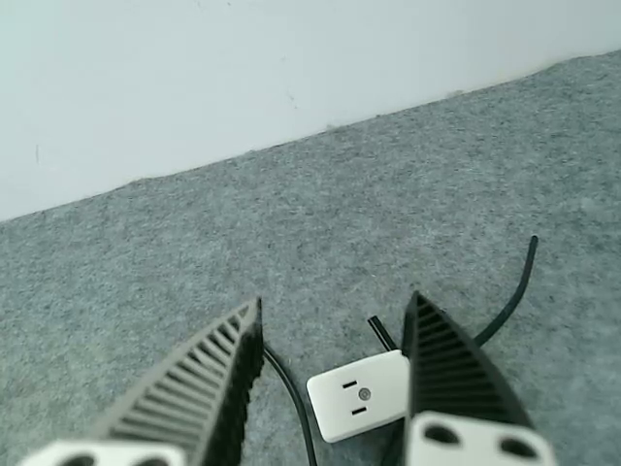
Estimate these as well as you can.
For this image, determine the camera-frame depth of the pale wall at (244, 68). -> ~36.2 cm
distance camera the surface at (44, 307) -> ~31.2 cm
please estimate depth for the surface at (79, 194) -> ~40.2 cm
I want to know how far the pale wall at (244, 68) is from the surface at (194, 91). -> ~4.6 cm
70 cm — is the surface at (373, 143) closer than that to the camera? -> yes
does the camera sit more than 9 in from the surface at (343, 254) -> yes
